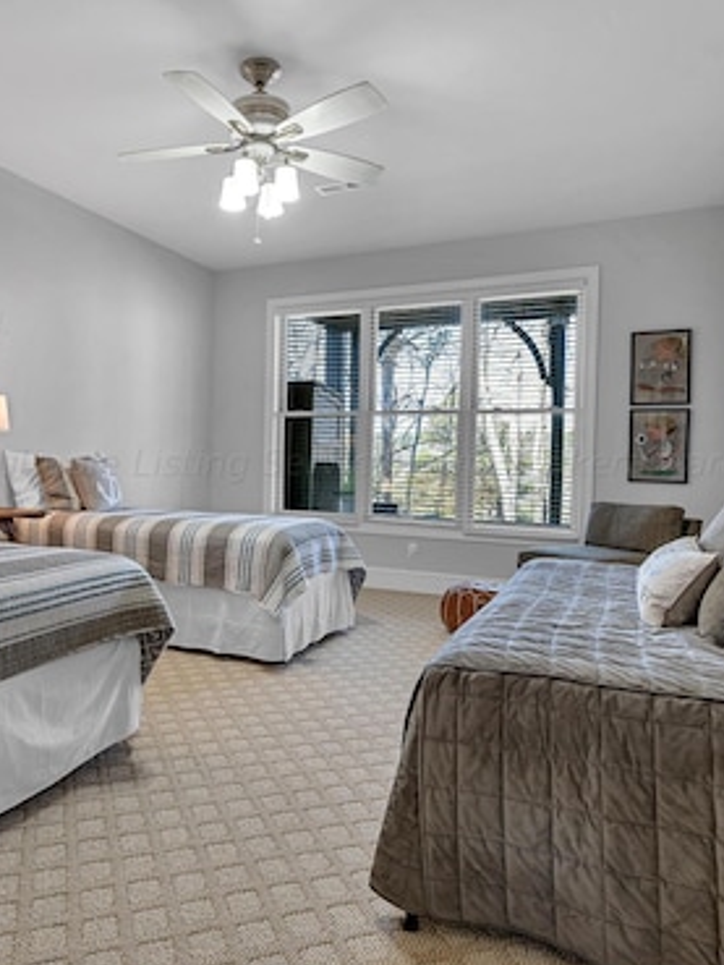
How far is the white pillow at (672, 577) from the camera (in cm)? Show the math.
Opposite edges: (677, 539), (676, 627)
True span ~ 25.1 cm
Span in pixels = sqrt((677 - 676)**2 + (627 - 539)**2) = 88 px
Focal length ~ 720 px
Distance = focal length * true span / span in pixels = 720 * 25.1 / 88 = 205.4 cm
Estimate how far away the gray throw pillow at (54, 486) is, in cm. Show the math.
Opposite edges: (52, 456), (61, 510)
True span ~ 33.7 cm
Span in pixels = sqrt((61 - 52)**2 + (510 - 456)**2) = 55 px
Distance = focal length * true span / span in pixels = 720 * 33.7 / 55 = 441.2 cm
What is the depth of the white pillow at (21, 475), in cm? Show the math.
Opposite edges: (18, 451), (28, 507)
True span ~ 34.7 cm
Span in pixels = sqrt((28 - 18)**2 + (507 - 451)**2) = 57 px
Distance = focal length * true span / span in pixels = 720 * 34.7 / 57 = 438.3 cm
